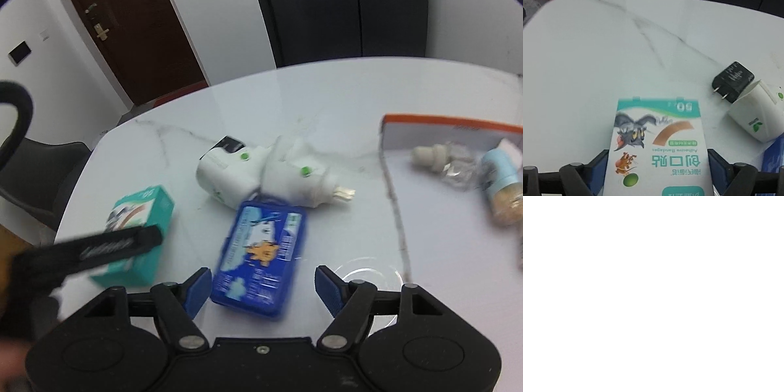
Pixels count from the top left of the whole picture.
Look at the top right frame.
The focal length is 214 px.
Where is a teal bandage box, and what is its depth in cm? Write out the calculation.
Position in the image: (658, 153)
Edges: (609, 155), (707, 155)
Size in pixels = 707 - 609 = 98 px
Physical size ~ 6.5 cm
Depth = focal length * physical size / size in pixels = 214 * 6.5 / 98 = 14.2 cm
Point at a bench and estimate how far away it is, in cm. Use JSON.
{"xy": [602, 47], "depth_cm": 27.7}
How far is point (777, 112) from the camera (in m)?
0.187
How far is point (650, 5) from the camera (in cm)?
34.9
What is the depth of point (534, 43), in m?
0.273
